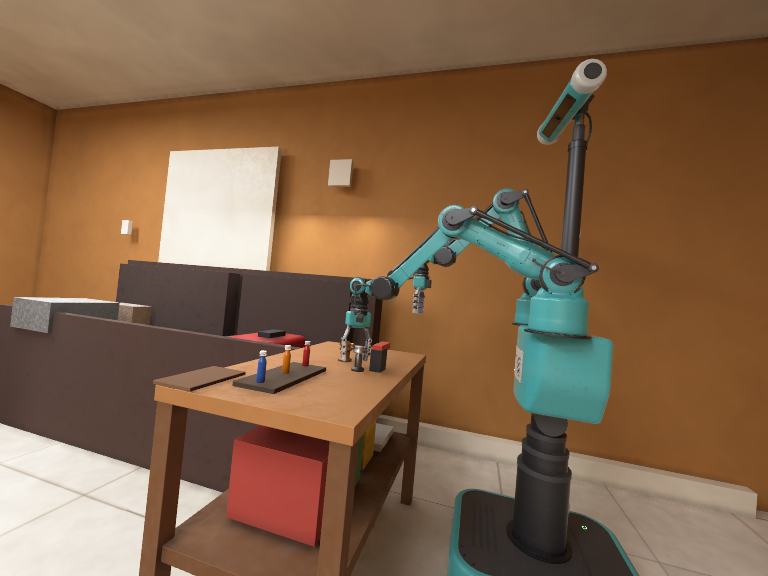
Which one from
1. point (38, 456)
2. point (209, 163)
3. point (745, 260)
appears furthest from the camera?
point (209, 163)

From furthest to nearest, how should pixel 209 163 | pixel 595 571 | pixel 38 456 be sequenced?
1. pixel 209 163
2. pixel 38 456
3. pixel 595 571

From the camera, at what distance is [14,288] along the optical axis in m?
3.369

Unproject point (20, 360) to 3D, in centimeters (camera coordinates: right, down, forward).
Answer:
(-220.3, 43.9, 197.3)

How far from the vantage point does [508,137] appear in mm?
2266

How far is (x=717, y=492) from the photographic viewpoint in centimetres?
177.5

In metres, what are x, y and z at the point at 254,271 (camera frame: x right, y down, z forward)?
(-0.962, -0.123, 2.418)

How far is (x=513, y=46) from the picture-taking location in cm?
213.5

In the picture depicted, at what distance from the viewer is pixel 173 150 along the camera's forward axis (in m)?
3.094

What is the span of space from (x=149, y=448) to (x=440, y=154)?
252.7 centimetres

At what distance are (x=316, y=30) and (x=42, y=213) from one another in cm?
365.1

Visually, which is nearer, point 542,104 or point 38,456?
point 38,456

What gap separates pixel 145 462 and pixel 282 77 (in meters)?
2.832

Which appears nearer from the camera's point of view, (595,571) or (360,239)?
(595,571)

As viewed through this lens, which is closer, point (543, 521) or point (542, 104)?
point (543, 521)

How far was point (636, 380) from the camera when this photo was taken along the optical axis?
1993 millimetres

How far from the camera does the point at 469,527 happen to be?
3.633 ft

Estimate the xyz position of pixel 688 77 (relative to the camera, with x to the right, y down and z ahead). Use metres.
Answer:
(1.864, -1.289, 1.994)

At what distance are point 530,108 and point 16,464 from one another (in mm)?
3574

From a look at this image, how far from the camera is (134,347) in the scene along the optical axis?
5.675 ft

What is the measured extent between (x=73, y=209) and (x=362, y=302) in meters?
4.018

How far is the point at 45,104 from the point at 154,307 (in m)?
2.984

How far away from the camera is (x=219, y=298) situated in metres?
2.335
